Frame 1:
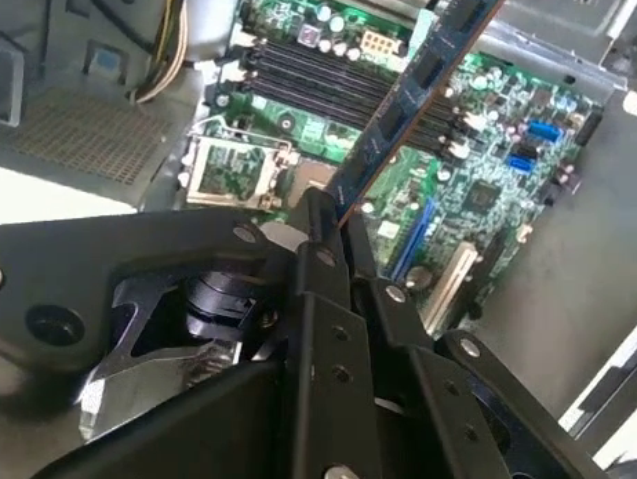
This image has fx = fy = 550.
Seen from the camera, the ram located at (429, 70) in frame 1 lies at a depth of 5in.
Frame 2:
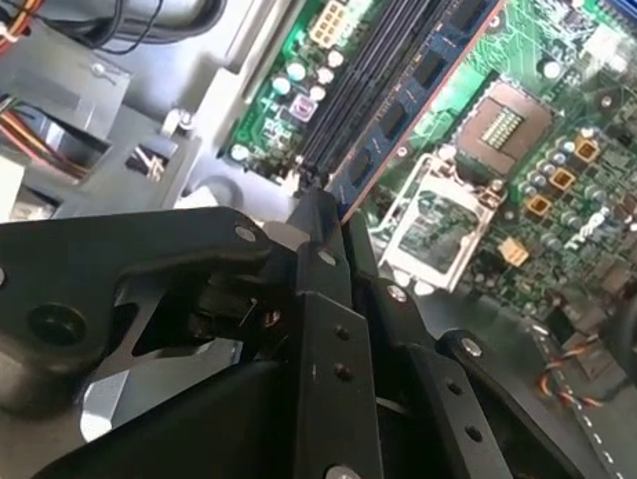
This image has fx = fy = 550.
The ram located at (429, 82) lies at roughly 6in from the camera.
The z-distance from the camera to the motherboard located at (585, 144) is 11in.
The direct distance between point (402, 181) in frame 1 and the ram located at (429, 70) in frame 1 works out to 10in.
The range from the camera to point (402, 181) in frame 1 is 15in.
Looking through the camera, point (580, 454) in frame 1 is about 4in away.
